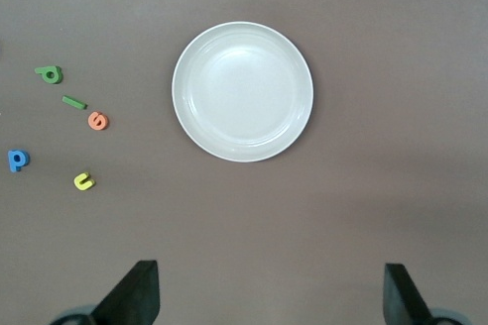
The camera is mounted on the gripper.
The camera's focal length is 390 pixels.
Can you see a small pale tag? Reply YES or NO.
NO
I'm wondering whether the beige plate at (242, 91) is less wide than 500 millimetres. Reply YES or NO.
YES
